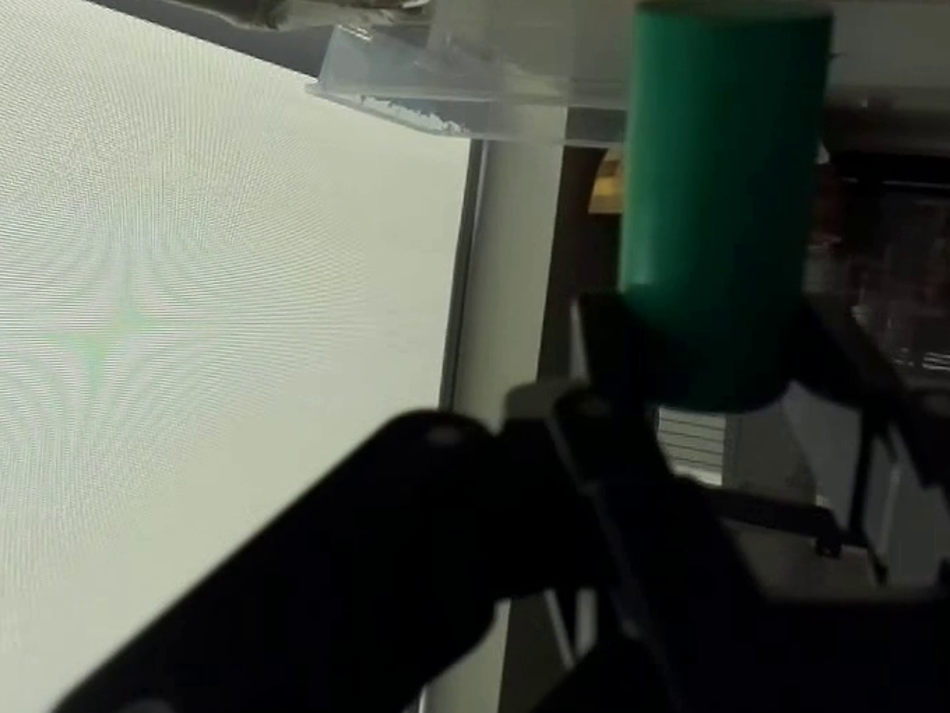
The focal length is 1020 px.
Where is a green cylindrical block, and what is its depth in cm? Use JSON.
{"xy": [727, 179], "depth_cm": 14.5}
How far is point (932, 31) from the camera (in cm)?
75.6
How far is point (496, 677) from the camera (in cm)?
128.8
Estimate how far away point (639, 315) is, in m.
0.157
